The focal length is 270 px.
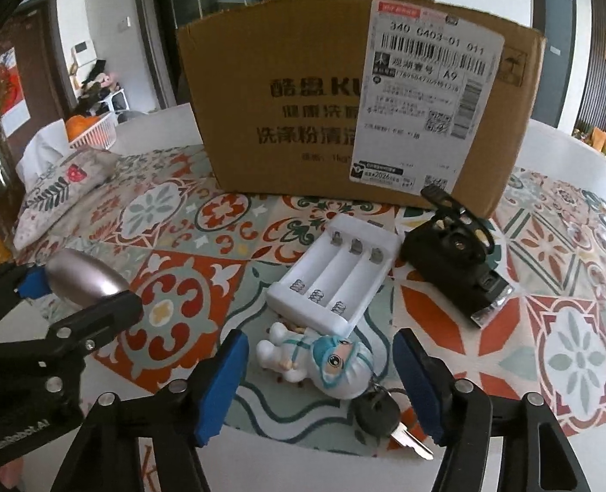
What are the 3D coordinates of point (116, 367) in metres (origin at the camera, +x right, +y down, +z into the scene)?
(-0.122, 0.074, 0.126)

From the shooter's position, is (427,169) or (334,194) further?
(334,194)

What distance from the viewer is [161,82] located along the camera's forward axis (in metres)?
1.340

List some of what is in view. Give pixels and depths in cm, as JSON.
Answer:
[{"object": "white battery holder", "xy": [338, 278], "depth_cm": 14.8}, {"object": "small figurine keychain", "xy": [317, 362], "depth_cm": 9.9}]

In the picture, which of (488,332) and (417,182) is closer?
(488,332)

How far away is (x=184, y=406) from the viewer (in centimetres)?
6.4

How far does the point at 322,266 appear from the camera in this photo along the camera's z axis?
6.09 inches

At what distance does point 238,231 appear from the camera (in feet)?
0.638

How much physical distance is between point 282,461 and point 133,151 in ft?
1.665

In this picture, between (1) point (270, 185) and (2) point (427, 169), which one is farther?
(1) point (270, 185)

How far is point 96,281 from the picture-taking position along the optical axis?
0.333ft

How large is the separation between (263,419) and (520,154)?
41.3cm

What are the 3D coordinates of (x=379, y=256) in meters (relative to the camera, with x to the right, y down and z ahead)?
(0.045, 0.006, 0.153)

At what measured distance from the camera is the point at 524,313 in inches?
4.67

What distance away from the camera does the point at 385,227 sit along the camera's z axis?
18.0cm

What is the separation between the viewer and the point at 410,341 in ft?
0.299

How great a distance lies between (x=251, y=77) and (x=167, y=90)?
1.824 m

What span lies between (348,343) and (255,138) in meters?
0.150
